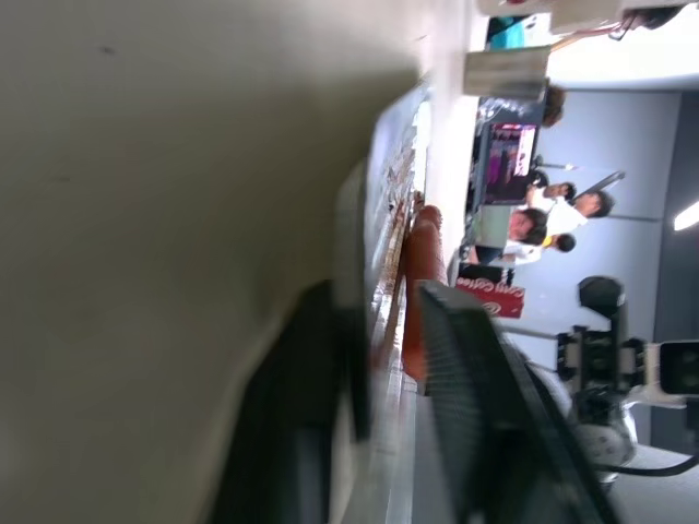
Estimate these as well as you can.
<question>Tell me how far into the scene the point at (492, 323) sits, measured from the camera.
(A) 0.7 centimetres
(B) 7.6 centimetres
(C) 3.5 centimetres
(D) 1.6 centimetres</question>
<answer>B</answer>
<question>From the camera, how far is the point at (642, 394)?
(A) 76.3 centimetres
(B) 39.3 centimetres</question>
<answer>B</answer>
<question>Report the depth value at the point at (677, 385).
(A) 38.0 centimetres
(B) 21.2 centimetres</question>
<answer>A</answer>
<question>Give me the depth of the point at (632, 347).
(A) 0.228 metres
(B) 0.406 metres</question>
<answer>B</answer>
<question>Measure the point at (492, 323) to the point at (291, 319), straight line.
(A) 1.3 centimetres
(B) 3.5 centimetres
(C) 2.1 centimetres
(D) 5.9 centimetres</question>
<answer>B</answer>
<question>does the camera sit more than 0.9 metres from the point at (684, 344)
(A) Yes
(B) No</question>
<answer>B</answer>
